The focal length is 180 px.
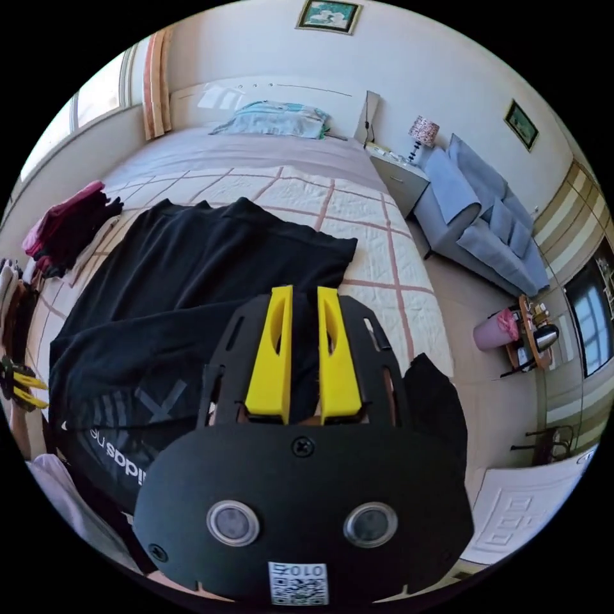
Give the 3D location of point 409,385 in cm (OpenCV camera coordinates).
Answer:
(15.3, 10.8, 23.3)

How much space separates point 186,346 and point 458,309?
1651 mm

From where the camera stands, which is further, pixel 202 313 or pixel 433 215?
pixel 433 215

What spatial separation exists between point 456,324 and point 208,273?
151.4cm

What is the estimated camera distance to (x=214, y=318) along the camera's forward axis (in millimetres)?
240

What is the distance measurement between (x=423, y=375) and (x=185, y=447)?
301 millimetres

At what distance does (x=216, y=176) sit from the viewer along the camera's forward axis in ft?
1.484

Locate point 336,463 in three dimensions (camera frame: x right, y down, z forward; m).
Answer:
(0.008, 0.043, 0.041)

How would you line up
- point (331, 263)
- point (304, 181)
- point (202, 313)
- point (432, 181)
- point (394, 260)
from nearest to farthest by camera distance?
point (202, 313) < point (331, 263) < point (394, 260) < point (304, 181) < point (432, 181)

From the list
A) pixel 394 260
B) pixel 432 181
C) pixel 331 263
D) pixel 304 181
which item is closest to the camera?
pixel 331 263

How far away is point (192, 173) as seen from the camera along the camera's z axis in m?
0.461

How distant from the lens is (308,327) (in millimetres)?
250

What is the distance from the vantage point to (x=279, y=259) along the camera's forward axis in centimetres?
30.4

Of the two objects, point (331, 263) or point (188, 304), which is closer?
point (188, 304)

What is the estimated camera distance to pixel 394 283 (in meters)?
0.337

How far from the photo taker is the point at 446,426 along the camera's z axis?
19.5cm

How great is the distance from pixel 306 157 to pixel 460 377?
154.4 centimetres

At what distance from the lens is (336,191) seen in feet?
1.569

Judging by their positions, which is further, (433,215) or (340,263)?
(433,215)

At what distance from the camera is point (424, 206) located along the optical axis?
1.246 meters

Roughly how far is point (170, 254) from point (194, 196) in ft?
0.842

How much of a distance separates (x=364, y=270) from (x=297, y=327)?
189mm

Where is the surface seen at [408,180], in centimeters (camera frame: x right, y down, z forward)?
(87.4, -116.3, 115.3)
